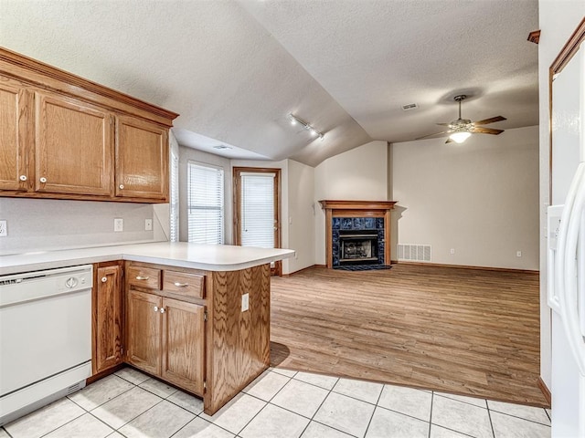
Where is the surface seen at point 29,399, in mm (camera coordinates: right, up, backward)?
(-1534, -1054, -1669)

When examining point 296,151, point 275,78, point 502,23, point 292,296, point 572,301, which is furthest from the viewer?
point 296,151

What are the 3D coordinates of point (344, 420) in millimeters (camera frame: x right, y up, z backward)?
(304, -1188, -1685)

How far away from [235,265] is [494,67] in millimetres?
3648

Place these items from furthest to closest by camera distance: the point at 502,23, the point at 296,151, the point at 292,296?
1. the point at 296,151
2. the point at 292,296
3. the point at 502,23

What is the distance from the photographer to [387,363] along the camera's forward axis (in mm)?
2326

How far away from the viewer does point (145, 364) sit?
203 cm

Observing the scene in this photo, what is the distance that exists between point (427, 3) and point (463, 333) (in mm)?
3007

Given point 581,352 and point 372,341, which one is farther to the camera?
point 372,341

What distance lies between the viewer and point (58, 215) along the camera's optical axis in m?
2.26

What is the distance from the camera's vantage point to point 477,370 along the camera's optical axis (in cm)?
222

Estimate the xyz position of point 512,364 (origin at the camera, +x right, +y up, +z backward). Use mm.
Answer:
(1770, -1174, -2301)

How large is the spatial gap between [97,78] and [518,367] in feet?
13.2

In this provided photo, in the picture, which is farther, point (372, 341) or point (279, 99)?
point (279, 99)

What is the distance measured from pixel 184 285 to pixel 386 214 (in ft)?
18.7

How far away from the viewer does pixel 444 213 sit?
6418mm

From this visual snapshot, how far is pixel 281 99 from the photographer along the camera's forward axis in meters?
3.59

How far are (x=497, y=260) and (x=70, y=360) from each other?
704 centimetres

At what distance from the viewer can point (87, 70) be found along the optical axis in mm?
2166

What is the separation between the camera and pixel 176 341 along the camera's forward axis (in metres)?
1.85

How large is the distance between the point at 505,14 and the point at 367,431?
10.7ft

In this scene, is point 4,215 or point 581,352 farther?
point 4,215

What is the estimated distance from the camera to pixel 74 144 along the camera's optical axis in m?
2.08
